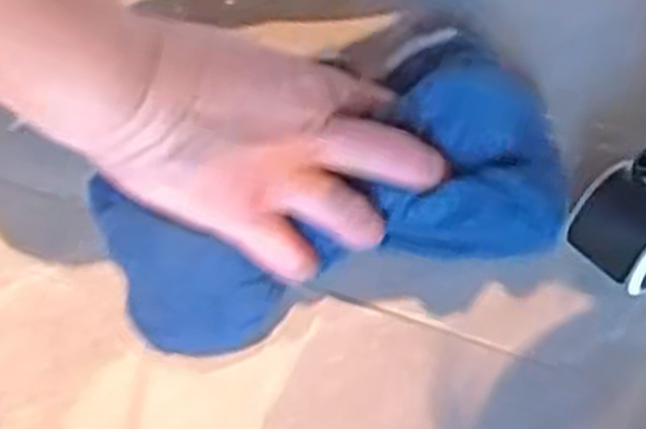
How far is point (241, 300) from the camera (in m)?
0.470
